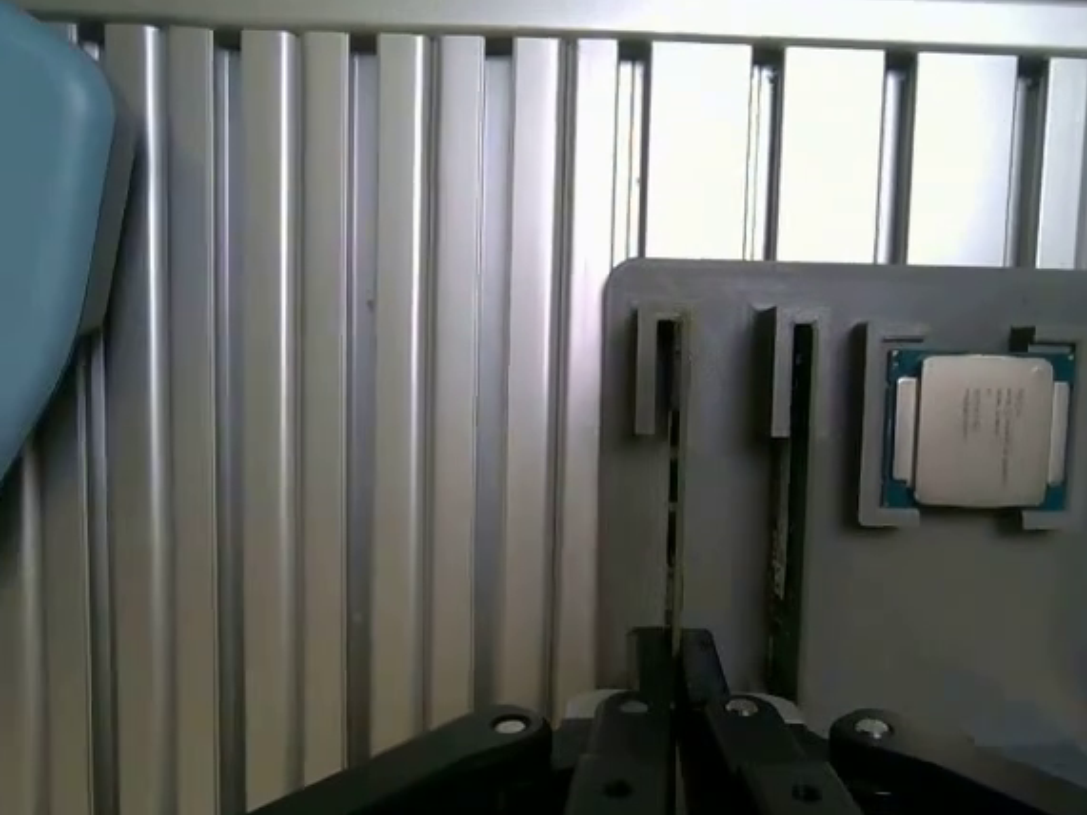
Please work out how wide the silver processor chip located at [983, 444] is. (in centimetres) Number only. 4
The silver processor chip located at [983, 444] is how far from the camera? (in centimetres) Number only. 21
